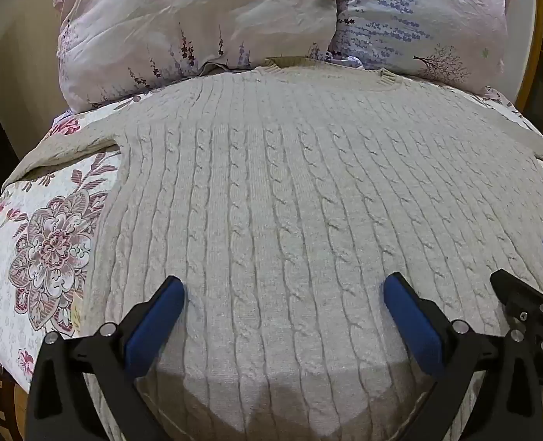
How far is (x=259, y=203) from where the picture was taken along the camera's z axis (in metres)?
0.140

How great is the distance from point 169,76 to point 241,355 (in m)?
0.408

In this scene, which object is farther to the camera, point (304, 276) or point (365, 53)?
point (365, 53)

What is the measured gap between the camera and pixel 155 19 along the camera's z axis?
0.255 meters

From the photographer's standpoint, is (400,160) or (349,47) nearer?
(400,160)

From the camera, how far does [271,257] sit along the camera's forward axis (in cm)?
11.8

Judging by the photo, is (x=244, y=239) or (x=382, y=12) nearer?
(x=244, y=239)

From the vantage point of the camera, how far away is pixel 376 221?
0.421ft

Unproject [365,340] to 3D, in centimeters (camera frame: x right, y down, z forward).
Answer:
(3.6, 4.7, 8.9)

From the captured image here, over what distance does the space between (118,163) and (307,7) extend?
356 mm

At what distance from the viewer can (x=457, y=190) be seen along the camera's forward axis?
0.466ft

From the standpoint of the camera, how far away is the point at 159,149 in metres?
0.182

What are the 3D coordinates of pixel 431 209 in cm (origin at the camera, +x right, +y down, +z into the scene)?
(9.4, -0.7, 13.2)

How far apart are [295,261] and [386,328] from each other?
0.164 feet

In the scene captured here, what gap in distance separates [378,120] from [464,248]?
148mm

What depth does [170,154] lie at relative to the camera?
177mm

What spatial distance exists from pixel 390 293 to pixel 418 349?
0.029 meters

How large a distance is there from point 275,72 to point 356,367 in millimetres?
382

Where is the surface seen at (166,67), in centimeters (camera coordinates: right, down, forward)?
(-16.9, -23.4, 32.8)

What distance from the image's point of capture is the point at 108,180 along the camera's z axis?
0.194m

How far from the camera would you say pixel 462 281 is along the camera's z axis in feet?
0.326

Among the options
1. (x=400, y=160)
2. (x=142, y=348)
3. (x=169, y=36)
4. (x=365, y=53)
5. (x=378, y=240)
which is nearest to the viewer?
(x=142, y=348)

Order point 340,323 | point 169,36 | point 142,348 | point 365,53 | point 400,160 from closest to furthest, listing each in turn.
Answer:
point 142,348 → point 340,323 → point 400,160 → point 169,36 → point 365,53
